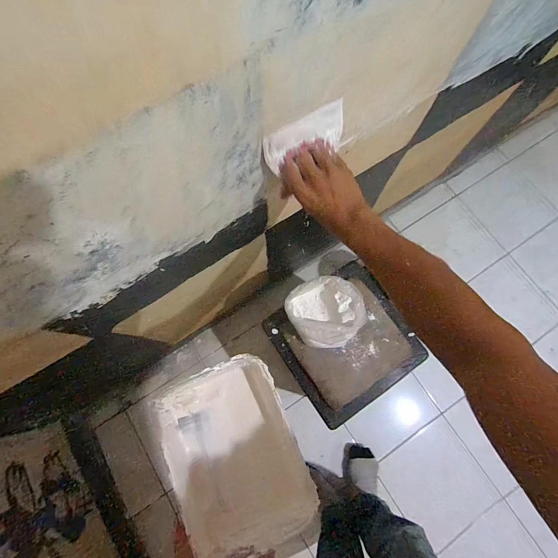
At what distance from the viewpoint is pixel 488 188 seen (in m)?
1.21

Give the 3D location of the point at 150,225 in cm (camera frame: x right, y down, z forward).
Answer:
(-16.6, -6.8, 39.5)

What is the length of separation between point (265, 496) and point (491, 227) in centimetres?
131.1

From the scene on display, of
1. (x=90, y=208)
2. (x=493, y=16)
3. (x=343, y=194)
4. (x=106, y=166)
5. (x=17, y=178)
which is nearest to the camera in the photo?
(x=17, y=178)

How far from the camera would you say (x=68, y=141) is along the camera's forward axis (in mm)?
244

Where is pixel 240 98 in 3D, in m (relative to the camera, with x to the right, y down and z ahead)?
(-0.038, -0.182, 0.310)

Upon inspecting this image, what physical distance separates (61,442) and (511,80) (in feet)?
4.56

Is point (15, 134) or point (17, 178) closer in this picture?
point (15, 134)

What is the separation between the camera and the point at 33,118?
0.22m

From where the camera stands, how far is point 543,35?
0.61 m

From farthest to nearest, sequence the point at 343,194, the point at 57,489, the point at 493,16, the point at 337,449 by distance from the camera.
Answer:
1. the point at 337,449
2. the point at 57,489
3. the point at 493,16
4. the point at 343,194

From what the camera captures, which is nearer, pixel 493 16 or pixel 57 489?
pixel 493 16

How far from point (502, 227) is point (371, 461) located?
0.99 meters

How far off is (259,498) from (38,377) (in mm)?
709

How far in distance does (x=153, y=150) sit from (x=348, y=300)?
511 millimetres

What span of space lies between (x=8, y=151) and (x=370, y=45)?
14.94 inches

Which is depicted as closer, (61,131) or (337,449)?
(61,131)

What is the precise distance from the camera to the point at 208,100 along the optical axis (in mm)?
287

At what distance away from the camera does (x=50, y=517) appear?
0.72m

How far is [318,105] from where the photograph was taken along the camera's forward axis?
391 millimetres

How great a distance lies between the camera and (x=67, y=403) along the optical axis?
0.80 m

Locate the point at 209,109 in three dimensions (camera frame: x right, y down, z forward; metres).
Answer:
(-0.067, -0.163, 0.296)

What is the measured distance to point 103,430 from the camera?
0.86 meters
